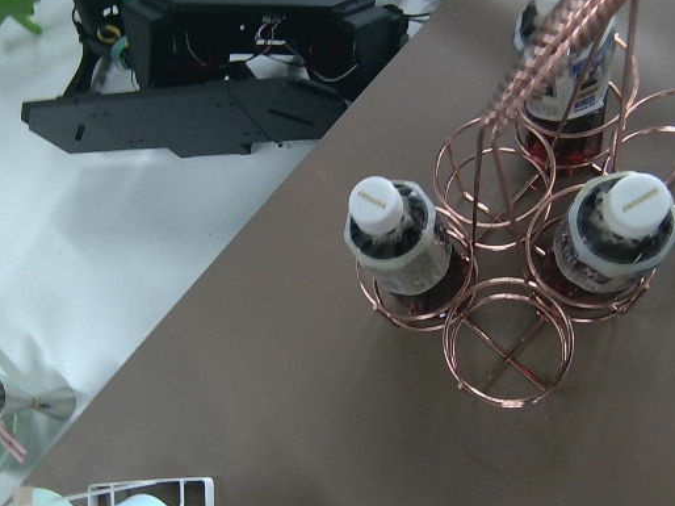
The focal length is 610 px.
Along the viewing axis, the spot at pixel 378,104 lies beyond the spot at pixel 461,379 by 10 cm.
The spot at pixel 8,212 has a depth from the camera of 85 cm.
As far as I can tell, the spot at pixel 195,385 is 59 cm from the camera.
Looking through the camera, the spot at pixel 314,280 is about 59 cm away.
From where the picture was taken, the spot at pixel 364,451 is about 53 cm away.
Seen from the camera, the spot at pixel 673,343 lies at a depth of 49 cm.
